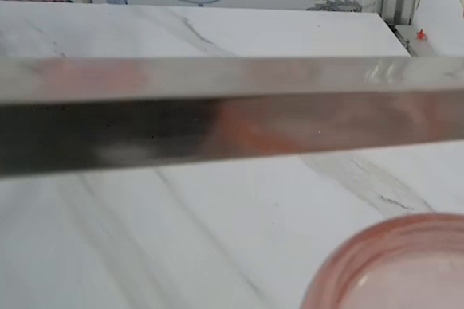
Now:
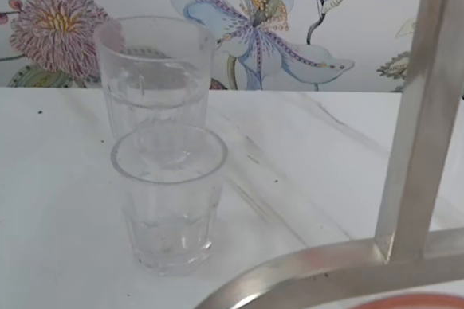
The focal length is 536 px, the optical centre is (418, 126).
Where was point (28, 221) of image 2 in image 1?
out of view
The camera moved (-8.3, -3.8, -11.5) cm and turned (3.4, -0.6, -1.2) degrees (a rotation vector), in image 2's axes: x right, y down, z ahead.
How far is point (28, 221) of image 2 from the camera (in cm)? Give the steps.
In image 1: out of view, so can't triangulate
Depth by eye ~ 35.1 cm
